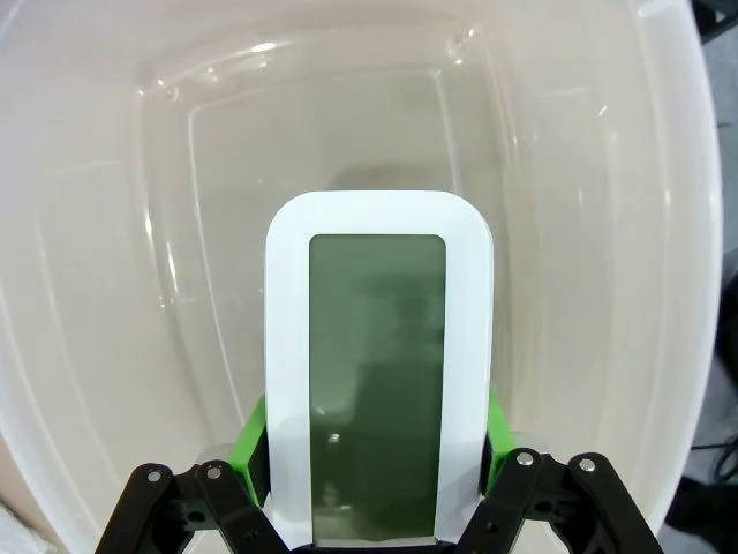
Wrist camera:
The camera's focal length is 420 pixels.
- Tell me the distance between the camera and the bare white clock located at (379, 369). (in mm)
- 110 millimetres from the camera.
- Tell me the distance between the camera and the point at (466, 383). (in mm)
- 108 millimetres from the camera.
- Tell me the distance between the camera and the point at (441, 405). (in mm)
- 108 millimetres from the camera.
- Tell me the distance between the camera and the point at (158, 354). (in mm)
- 197 millimetres from the camera.
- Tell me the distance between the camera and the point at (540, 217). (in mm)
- 169 millimetres from the camera.
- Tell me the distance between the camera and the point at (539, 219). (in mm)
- 170 millimetres from the camera.
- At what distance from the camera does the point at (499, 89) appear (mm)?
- Approximately 158 millimetres.
